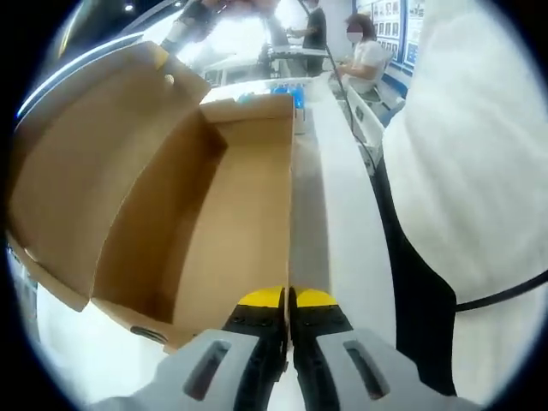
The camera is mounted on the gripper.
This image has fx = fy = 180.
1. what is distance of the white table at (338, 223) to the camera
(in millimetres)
194
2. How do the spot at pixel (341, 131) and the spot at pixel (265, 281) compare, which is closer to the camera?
spot at pixel (265, 281)
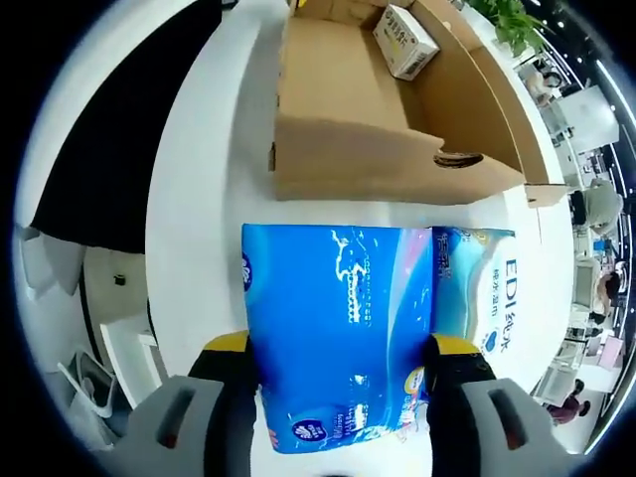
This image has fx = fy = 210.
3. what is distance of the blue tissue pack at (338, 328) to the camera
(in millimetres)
71
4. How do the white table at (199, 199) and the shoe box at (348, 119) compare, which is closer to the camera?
shoe box
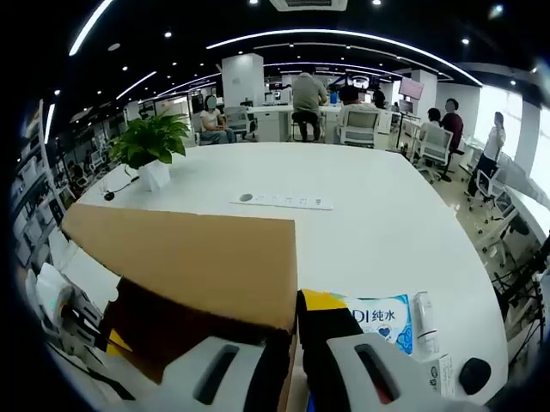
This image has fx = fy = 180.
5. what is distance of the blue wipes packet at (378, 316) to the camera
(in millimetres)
174
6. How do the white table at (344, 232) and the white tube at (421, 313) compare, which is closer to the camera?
white tube
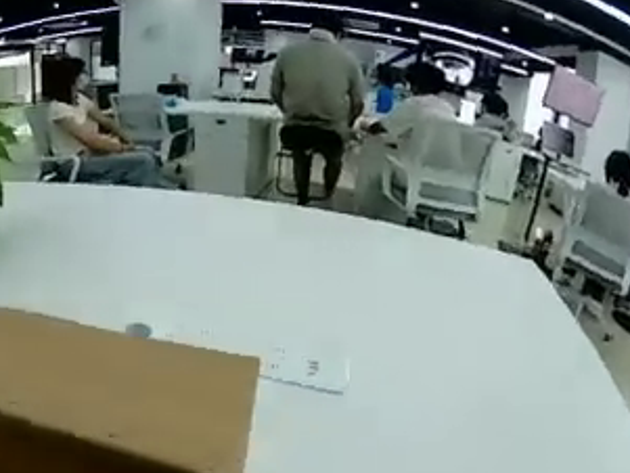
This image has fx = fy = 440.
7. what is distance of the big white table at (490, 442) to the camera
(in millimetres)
399
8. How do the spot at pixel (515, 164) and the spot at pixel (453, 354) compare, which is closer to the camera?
spot at pixel (453, 354)
